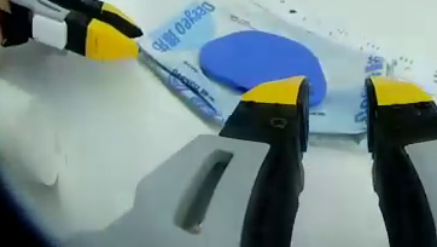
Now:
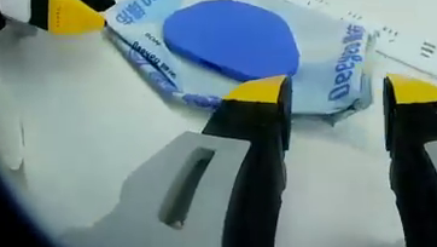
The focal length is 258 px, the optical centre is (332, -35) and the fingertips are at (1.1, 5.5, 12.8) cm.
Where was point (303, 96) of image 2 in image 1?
[332, 118]
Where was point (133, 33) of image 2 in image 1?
[171, 60]
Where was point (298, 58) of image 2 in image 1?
[326, 86]
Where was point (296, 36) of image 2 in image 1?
[323, 66]
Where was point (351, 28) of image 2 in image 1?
[372, 58]
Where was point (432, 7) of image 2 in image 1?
out of view
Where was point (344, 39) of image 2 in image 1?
[366, 68]
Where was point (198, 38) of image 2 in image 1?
[234, 66]
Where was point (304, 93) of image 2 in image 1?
[333, 115]
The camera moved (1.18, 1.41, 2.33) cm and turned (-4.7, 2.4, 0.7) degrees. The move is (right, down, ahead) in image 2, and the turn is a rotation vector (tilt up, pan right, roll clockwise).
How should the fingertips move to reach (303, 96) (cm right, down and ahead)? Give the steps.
Same point in image 1: (332, 118)
Lens distortion: too large to triangulate
Depth by eye ≈ 13.6 cm
Right of the camera ≈ -1.7 cm
Down from the camera ≈ 7.6 cm
From the fingertips = (right, down, depth) - fingertips = (-1.7, 7.6, 13.6) - (1.1, 5.5, 12.8) = (-2.8, 2.1, 0.8) cm
Would the fingertips close on that exact spot? no
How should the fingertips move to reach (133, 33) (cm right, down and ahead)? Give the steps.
Same point in image 1: (171, 60)
Lens distortion: too large to triangulate
Depth by eye ≈ 14.5 cm
Right of the camera ≈ -15.0 cm
Down from the camera ≈ 5.1 cm
From the fingertips = (right, down, depth) - fingertips = (-15.0, 5.1, 14.5) - (1.1, 5.5, 12.8) = (-16.1, -0.4, 1.7) cm
Would the fingertips close on that exact spot? no
